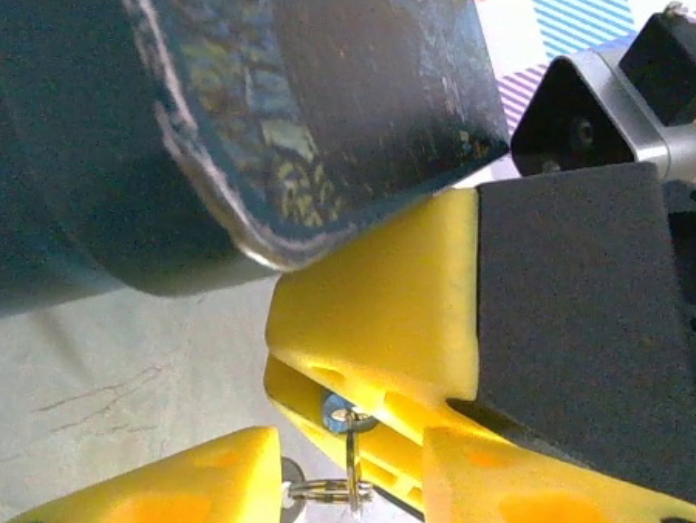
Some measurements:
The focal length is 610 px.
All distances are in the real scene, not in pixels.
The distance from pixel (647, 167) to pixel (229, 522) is 8.3 cm.
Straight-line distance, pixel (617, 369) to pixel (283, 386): 6.5 cm.
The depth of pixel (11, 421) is 10.4 cm.
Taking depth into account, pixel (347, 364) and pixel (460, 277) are 2.0 cm apart.
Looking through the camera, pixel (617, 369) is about 8.1 cm away.
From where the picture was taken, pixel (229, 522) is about 6.6 cm away.
